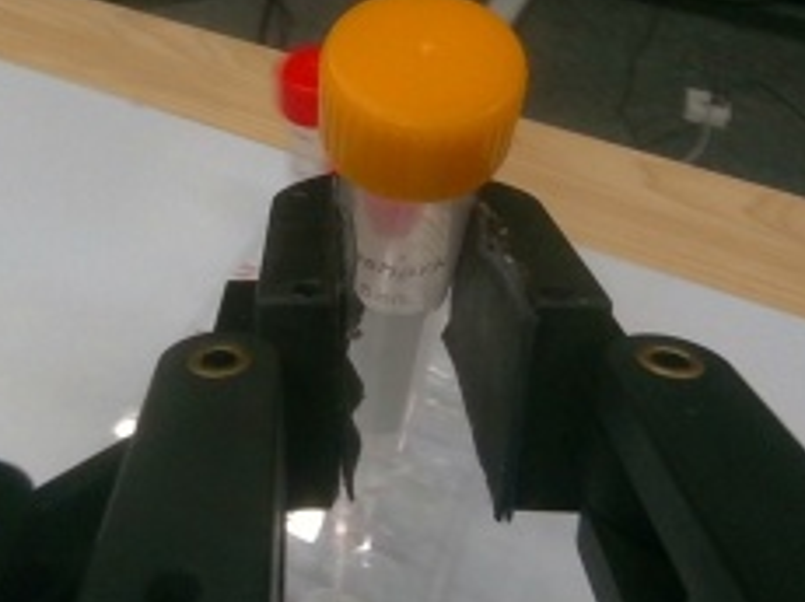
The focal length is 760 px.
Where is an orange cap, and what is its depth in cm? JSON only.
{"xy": [421, 54], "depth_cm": 6.4}
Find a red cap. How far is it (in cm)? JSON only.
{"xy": [295, 89], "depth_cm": 17.8}
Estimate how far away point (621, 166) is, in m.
0.379
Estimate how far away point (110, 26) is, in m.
0.462
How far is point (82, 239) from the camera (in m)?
0.312
